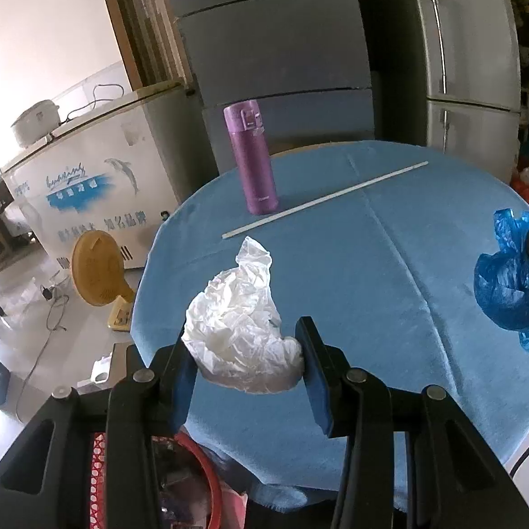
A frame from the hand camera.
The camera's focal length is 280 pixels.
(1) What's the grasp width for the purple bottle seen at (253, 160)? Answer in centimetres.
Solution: 6 cm
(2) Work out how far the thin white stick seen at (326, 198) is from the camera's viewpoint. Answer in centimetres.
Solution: 55 cm
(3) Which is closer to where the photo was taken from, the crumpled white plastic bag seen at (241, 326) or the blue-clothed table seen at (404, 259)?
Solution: The crumpled white plastic bag
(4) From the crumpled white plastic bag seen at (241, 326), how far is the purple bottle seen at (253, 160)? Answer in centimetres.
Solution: 43 cm
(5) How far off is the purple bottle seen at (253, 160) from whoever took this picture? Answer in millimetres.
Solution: 482 mm
